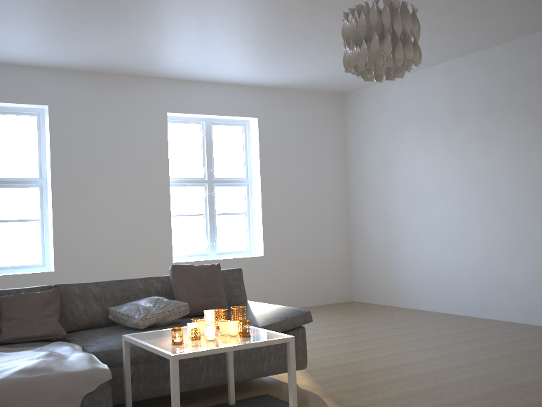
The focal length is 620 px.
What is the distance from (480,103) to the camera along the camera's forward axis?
6.53 m

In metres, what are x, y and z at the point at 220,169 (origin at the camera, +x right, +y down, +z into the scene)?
(-0.63, -0.42, 7.69)

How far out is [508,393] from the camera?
12.4ft

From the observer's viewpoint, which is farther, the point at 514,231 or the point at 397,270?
the point at 397,270

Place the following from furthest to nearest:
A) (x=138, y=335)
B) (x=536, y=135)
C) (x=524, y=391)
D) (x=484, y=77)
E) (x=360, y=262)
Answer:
(x=360, y=262)
(x=484, y=77)
(x=536, y=135)
(x=524, y=391)
(x=138, y=335)

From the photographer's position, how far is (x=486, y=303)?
256 inches

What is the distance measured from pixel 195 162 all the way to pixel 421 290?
10.1 feet

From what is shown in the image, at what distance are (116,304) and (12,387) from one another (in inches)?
60.5

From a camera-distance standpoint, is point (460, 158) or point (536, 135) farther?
point (460, 158)

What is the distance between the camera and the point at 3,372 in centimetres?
288

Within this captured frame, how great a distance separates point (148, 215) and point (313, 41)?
2629 millimetres

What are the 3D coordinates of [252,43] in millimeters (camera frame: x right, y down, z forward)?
(-172, -1506, 5866)

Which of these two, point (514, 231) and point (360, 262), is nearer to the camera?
point (514, 231)

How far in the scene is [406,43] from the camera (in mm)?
2738

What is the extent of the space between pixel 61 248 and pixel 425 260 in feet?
13.3

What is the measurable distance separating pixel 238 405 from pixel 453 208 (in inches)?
158

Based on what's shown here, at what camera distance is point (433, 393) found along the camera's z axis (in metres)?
3.83

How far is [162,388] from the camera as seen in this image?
11.9 feet

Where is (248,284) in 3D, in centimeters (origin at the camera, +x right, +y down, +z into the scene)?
(-27, 98, 753)

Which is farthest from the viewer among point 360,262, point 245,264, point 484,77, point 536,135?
point 360,262

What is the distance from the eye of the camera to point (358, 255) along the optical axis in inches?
325

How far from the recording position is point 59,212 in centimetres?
641

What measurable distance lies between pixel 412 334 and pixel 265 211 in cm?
261
